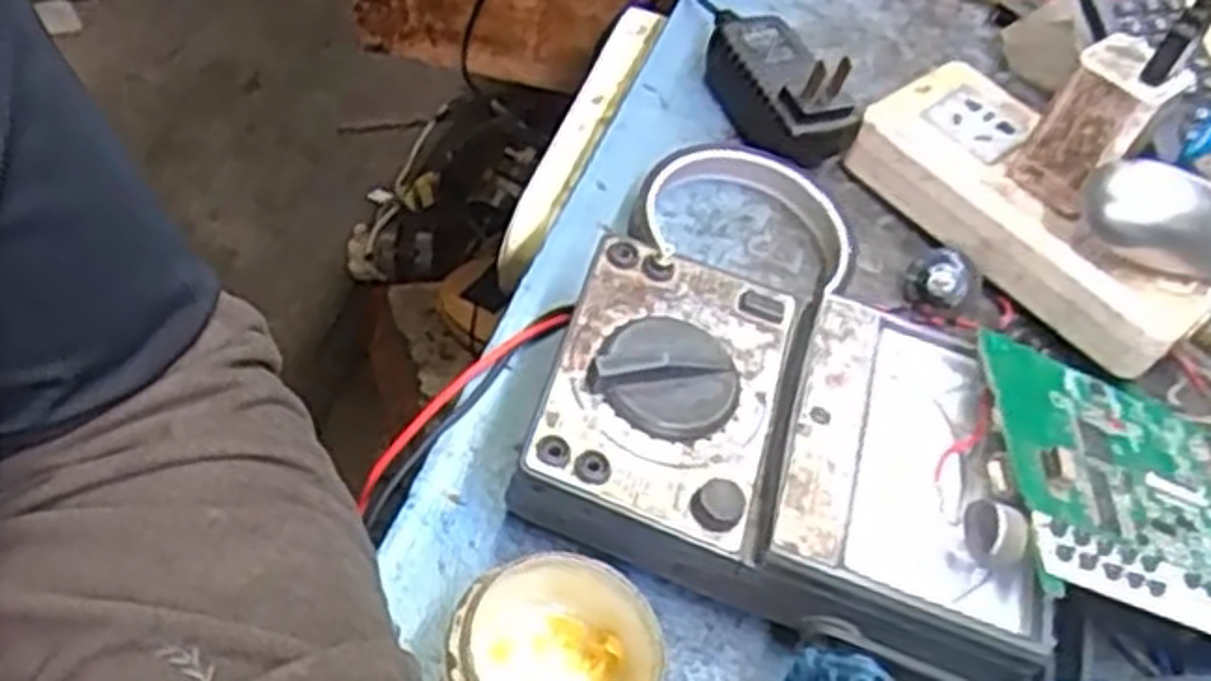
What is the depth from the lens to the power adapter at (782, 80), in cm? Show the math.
Edges: (777, 16), (777, 156)
Real size across the line of sight ≈ 6.0 cm
Size in pixels = 156 - 16 = 140 px
Focal length ≈ 1160 px
Distance = focal length · real size / size in pixels = 1160 · 6.0 / 140 = 49.7 cm
